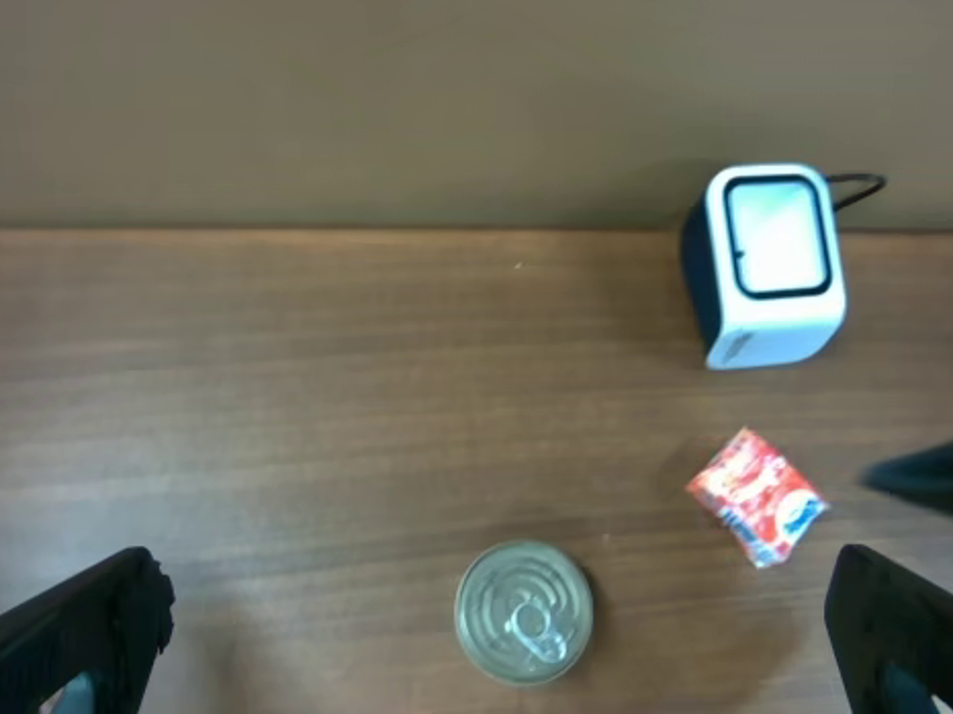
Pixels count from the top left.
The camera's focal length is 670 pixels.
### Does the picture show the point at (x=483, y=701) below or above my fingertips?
Below.

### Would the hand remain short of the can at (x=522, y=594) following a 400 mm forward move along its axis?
No.

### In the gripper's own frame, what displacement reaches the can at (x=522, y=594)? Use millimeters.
Right: 13 mm; down: 213 mm; forward: 199 mm.

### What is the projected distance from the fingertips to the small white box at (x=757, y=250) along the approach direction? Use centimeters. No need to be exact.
About 35 cm.

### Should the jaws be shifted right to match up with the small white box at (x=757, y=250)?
Yes.

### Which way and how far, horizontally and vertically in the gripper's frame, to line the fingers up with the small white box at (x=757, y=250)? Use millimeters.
Right: 169 mm; down: 62 mm.

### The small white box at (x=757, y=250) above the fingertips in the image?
Yes.

